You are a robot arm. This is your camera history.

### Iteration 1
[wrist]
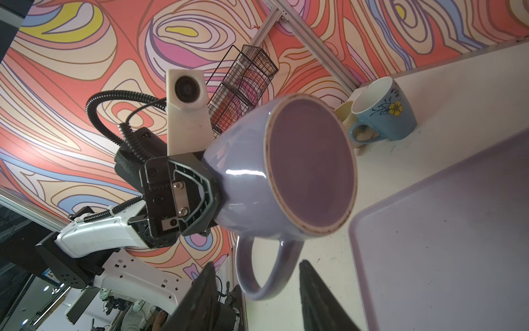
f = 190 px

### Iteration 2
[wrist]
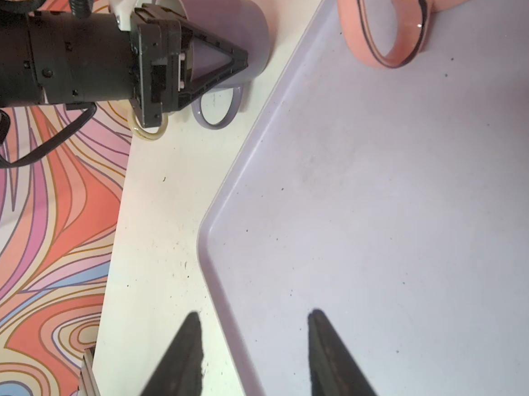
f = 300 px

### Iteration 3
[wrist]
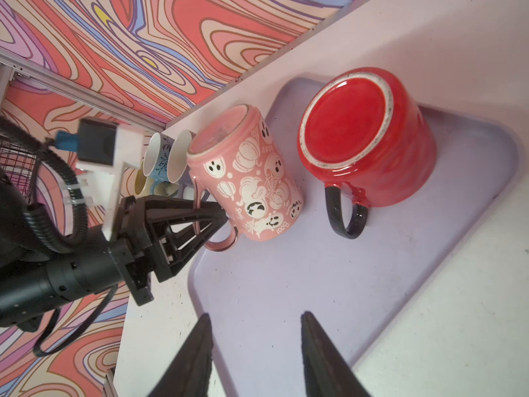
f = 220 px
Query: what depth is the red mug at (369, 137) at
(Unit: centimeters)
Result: About 14.6 cm.
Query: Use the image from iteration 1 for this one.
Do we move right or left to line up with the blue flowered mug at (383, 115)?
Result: Right.
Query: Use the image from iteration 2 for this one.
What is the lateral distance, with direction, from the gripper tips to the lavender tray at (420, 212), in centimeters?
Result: 10.1 cm to the right.
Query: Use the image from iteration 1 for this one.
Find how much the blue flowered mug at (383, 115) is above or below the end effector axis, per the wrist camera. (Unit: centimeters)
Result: 1.0 cm up.
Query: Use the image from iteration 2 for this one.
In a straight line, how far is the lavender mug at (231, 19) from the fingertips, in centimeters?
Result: About 23.6 cm.
